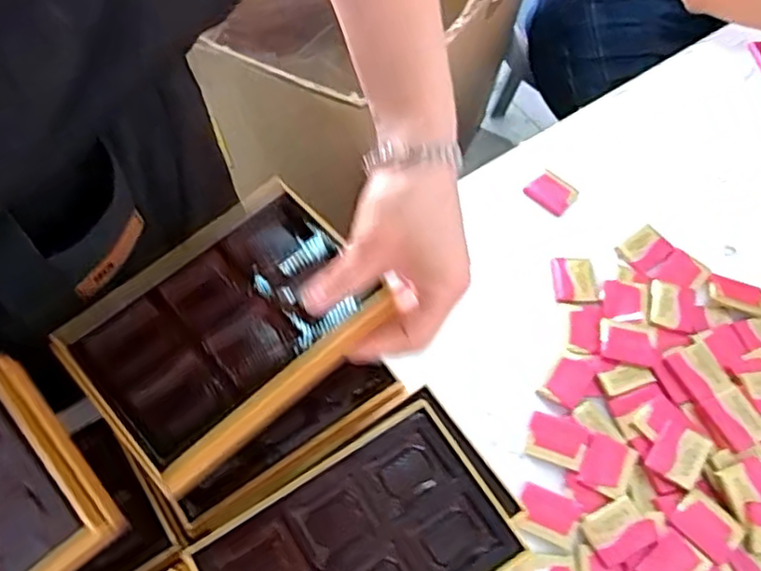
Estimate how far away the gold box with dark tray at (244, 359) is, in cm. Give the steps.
Edges: (108, 415), (338, 234)
True size ≈ 16.6 cm
Size in the image = √((338 − 108)² + (415 − 234)²) = 293 px
Focal length ≈ 650 px
Depth = focal length × true size / size in the image = 650 × 16.6 / 293 = 36.8 cm
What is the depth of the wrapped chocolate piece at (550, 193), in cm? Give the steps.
Edges: (533, 179), (570, 206)
True size ≈ 3.9 cm
Size in the image = √((570 − 533)² + (206 − 179)²) = 46 px
Depth = focal length × true size / size in the image = 650 × 3.9 / 46 = 55.1 cm
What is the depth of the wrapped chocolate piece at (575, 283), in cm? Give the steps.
Edges: (552, 281), (596, 281)
True size ≈ 3.6 cm
Size in the image = 596 − 552 = 44 px
Depth = focal length × true size / size in the image = 650 × 3.6 / 44 = 53.2 cm
